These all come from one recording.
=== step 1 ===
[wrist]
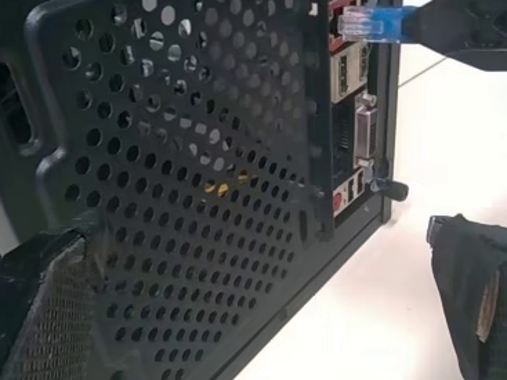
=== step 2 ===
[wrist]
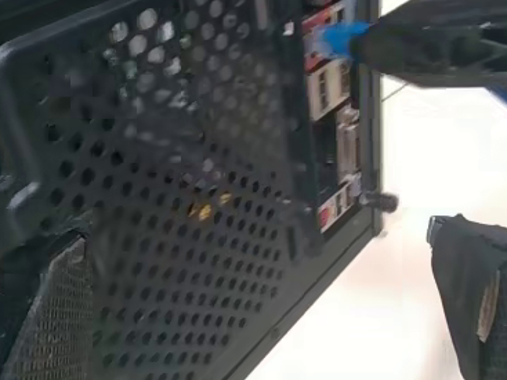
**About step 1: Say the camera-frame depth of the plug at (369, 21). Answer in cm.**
The depth is 18.5 centimeters.

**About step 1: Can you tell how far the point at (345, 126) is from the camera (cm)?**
That's 23.7 centimeters.

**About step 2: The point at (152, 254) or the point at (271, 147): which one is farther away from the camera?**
My answer is the point at (271, 147).

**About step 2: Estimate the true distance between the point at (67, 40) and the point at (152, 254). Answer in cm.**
It's about 6.9 centimeters.

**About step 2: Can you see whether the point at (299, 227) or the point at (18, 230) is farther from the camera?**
The point at (299, 227), by depth.

